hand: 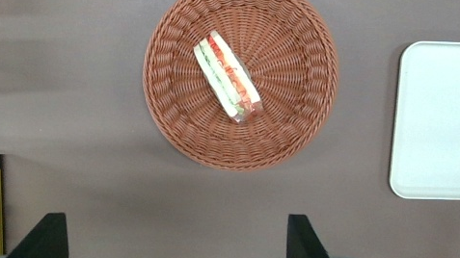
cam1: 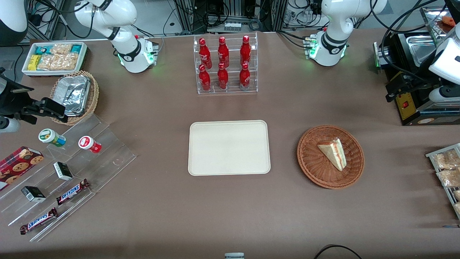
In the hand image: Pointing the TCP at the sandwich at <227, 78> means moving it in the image up.
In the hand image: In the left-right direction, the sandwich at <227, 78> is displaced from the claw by 1.6 inches right.
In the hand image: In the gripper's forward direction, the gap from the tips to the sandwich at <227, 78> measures 14.5 inches.
